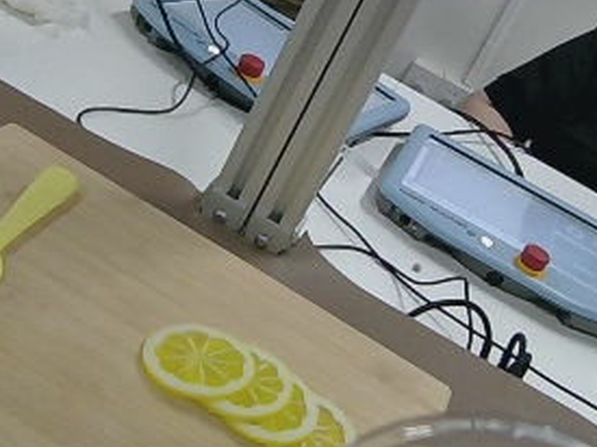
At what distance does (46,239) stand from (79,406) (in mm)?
121

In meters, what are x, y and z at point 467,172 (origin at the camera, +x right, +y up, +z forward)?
(0.193, 0.058, 1.136)

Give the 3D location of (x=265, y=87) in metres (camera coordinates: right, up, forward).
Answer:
(-0.021, 0.086, 0.636)

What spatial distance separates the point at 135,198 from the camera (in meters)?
0.646

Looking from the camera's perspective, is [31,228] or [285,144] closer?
[31,228]

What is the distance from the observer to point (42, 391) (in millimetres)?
489

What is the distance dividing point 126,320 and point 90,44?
22.64 inches

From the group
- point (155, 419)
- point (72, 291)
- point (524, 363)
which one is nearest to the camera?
point (155, 419)

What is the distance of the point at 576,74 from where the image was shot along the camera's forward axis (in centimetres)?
153.4

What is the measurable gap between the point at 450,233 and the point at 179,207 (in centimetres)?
39.7

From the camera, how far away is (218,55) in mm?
1088

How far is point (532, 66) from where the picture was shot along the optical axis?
159.4 centimetres

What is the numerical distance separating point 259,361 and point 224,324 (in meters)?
0.040

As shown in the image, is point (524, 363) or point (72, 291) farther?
point (524, 363)

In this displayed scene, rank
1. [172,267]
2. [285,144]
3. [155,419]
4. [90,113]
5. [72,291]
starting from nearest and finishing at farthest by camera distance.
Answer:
[155,419] → [72,291] → [172,267] → [285,144] → [90,113]

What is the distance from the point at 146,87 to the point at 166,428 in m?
0.588

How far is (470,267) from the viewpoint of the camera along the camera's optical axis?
1.009 m

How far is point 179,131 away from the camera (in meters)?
0.993

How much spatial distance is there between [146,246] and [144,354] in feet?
0.315

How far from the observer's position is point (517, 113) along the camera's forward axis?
5.173 feet

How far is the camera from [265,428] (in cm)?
52.1

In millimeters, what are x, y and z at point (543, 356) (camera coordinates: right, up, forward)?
(230, -125, 942)
